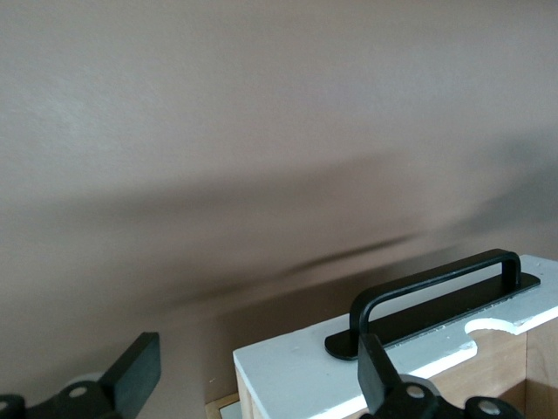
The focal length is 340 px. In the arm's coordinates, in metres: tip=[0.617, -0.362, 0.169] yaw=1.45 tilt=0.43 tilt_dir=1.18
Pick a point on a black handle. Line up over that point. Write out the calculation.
Black handle: at (436, 297)
Going straight down, the gripper lands at: (196, 247)
Offset right in the image ≈ 0.162 m
Offset up in the image ≈ -0.028 m
Image right, in the arm's axes = (cos(yaw), sin(yaw)) = (cos(1.45), sin(1.45)) = (0.121, 0.993)
Image up, in the arm's axes = (-sin(yaw), cos(yaw)) = (-0.993, 0.121)
Move = offset right × image right + offset up × image up = 0.162 × (0.121, 0.993) + (-0.028) × (-0.993, 0.121) = (0.047, 0.157) m
Target = tip + move = (0.617, -0.362) + (0.047, 0.157) = (0.664, -0.205) m
Distance to move = √(0.047² + 0.157²) = 0.164 m
Lined up to begin with (within 0.02 m)? 0.164 ≥ 0.02, so no
